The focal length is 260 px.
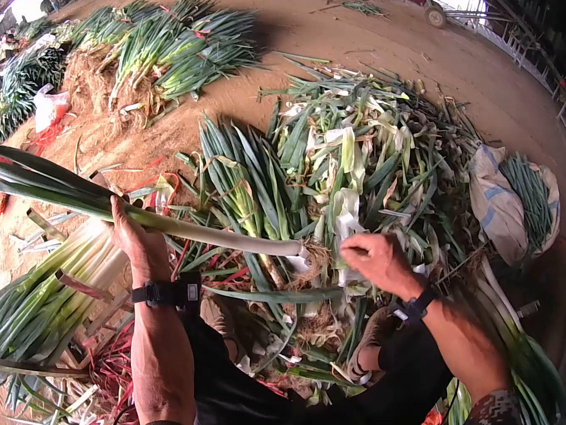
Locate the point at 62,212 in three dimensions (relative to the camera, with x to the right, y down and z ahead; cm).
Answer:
(-108.3, 0.7, 93.6)

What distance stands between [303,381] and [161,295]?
0.64m

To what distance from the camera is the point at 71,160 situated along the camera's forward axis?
111.7 centimetres

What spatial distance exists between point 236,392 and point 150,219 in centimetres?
31.9

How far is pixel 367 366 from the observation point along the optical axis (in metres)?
0.63

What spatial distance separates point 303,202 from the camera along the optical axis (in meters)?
0.97

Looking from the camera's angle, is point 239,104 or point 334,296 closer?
point 334,296

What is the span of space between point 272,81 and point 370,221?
43.77 inches

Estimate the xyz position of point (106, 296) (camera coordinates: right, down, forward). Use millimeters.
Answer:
(-505, 252, 597)

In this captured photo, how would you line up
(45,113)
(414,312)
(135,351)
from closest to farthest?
(135,351) → (414,312) → (45,113)

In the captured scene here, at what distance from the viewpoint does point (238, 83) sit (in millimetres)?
1438

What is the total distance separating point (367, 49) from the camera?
6.339ft

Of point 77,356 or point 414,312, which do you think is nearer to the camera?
point 414,312

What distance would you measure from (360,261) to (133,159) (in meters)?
1.18

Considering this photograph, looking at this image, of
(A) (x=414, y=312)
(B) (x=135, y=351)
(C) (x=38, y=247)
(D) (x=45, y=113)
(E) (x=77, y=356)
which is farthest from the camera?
(D) (x=45, y=113)

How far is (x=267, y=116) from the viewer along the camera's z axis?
129.0 cm

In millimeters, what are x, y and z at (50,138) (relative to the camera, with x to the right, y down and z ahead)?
(-1588, -525, 1196)

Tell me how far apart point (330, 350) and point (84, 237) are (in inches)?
34.51

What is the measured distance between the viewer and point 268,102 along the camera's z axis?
1.36 m

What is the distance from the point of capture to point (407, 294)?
13.17 inches

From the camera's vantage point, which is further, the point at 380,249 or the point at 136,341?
the point at 380,249

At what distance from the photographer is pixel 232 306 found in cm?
81.4

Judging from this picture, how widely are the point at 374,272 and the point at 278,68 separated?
162.0cm
